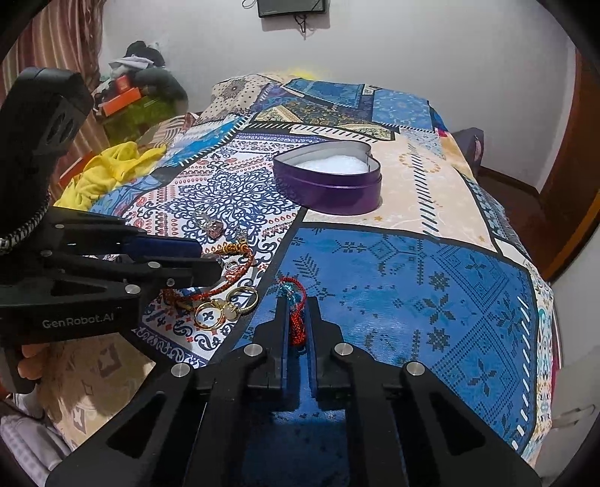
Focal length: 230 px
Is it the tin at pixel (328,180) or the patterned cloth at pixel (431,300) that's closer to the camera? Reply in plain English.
In this photo, of the tin at pixel (328,180) and the patterned cloth at pixel (431,300), the one closer to the camera is the patterned cloth.
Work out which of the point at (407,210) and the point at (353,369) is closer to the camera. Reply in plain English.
Between the point at (407,210) and the point at (353,369), the one more in the foreground is the point at (353,369).
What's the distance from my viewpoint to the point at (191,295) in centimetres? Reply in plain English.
The z-distance from the camera to the point at (191,295) is 14.0 centimetres.
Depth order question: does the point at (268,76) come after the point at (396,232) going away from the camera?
yes
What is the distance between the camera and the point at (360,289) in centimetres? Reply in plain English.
As far as I can tell, the point at (360,289) is 12.9 centimetres from the camera.
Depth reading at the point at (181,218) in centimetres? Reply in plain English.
Along the camera's viewing axis, the point at (181,218) is 19.4 centimetres out.
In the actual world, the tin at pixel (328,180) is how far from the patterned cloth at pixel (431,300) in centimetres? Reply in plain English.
Measured in 3D, the distance from the tin at pixel (328,180) to the patterned cloth at pixel (431,300) is 11.0 centimetres.
